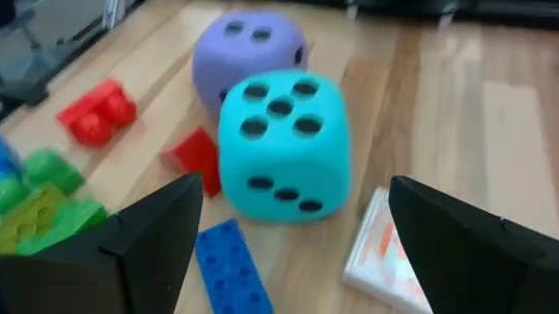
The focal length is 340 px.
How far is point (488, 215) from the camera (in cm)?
7.6
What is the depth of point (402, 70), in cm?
35.4
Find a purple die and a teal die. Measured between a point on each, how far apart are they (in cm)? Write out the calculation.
Purple die: at (247, 53), depth ≈ 26.6 cm
Teal die: at (284, 145), depth ≈ 19.6 cm
Offset across the image ≈ 7.3 cm
Depth offset = 26.6 − 19.6 = 7.0 cm
Straight-line distance = √(offset across the image² + depth offset²) = √(7.3² + 7.0²) = 10.1 cm
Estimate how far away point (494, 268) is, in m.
0.064
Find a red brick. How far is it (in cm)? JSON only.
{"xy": [195, 158], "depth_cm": 26.5}
